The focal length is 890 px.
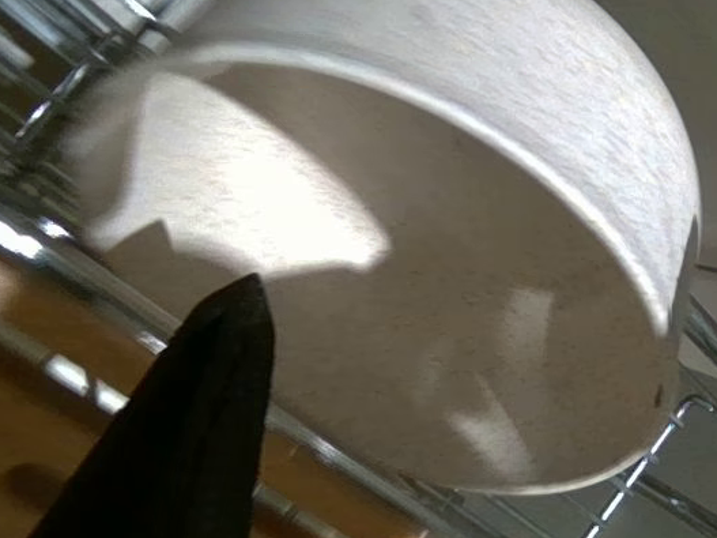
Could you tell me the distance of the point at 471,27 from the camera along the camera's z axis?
4.93 inches

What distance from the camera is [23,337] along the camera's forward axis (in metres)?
0.17

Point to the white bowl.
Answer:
[438, 232]

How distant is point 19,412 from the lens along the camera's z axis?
168mm

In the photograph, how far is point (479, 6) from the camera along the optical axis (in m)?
0.13

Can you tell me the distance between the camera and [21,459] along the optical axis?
0.557 ft

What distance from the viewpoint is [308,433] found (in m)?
0.19

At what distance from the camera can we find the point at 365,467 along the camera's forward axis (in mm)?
192

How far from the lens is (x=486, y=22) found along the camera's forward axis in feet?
0.42
